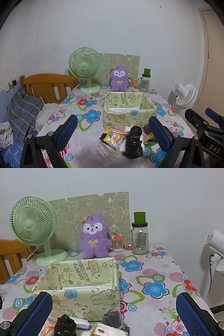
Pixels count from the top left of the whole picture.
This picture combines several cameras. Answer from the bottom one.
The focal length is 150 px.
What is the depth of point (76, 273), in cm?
44.0
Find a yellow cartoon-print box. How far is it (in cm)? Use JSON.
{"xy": [81, 290], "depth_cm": 29.0}
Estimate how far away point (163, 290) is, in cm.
41.7
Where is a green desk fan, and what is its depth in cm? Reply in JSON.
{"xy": [34, 230], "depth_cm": 55.0}
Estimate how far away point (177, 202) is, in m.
0.727
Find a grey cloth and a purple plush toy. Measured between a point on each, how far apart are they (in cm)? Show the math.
Grey cloth: pixel (114, 318), depth ≈ 27.2 cm
Purple plush toy: pixel (93, 236), depth ≈ 67.5 cm
Offset across the image ≈ 21.9 cm
Depth offset = 67.5 − 27.2 = 40.3 cm
Distance = √(offset across the image² + depth offset²) = √(21.9² + 40.3²) = 45.9 cm
